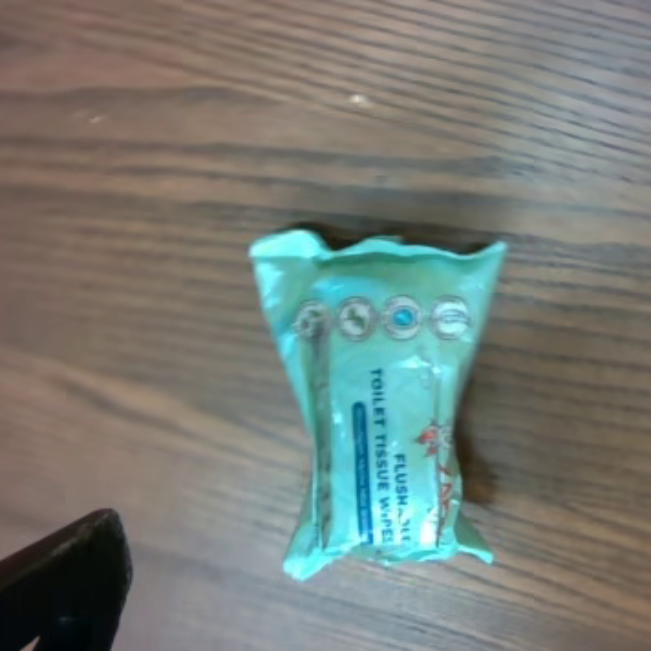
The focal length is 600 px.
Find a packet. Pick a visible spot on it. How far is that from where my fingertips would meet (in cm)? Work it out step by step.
Where the fingertips would meet: at (410, 544), depth ≈ 9.5 cm
Packet: at (377, 304), depth ≈ 18.8 cm
Ahead = object depth - fingertip depth = 18.8 - 9.5 = 9.3 cm
Right of the fingertips ≈ -1.1 cm
Down from the fingertips ≈ -4.2 cm
Straight-line distance = sqrt(ahead^2 + right^2 + down^2) = sqrt(9.3^2 + (-1.1)^2 + (-4.2)^2) = 10.3 cm
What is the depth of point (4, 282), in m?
0.230
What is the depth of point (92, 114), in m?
0.212
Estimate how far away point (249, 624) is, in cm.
26.1
